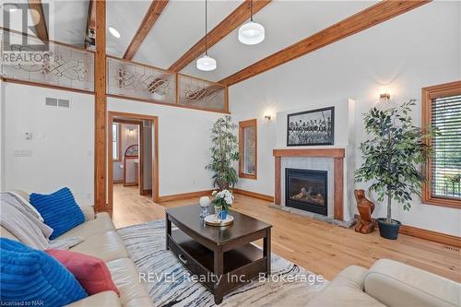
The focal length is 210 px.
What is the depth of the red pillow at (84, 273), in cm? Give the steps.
Edge pixels: (45, 250), (119, 296)
True span ≈ 42.8 cm
Span in the image = sqrt((119 - 45)^2 + (296 - 250)^2) = 87 px
Depth = focal length * true span / span in the image = 210 * 42.8 / 87 = 103.3 cm
